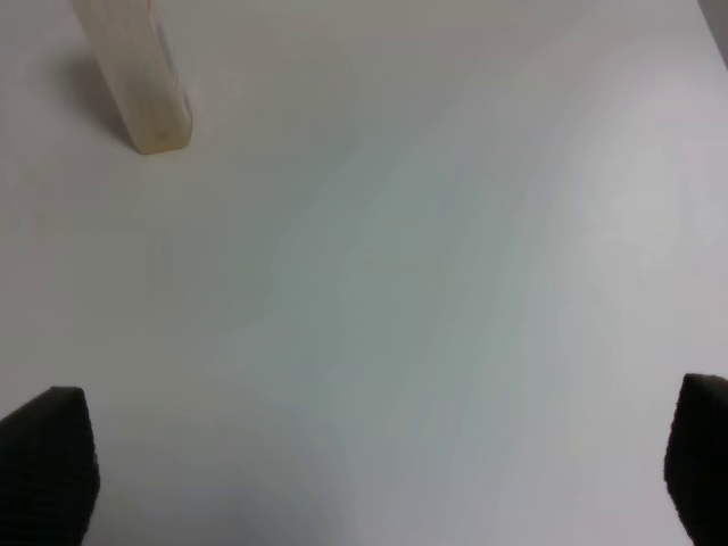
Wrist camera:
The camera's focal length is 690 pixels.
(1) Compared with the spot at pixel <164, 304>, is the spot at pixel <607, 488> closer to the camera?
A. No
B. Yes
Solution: B
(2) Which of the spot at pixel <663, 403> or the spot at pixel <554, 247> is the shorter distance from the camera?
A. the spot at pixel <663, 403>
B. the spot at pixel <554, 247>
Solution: A
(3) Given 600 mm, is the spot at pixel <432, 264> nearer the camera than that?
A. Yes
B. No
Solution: A
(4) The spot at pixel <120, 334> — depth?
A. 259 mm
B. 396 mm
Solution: B
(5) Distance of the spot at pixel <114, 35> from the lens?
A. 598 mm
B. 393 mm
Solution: B
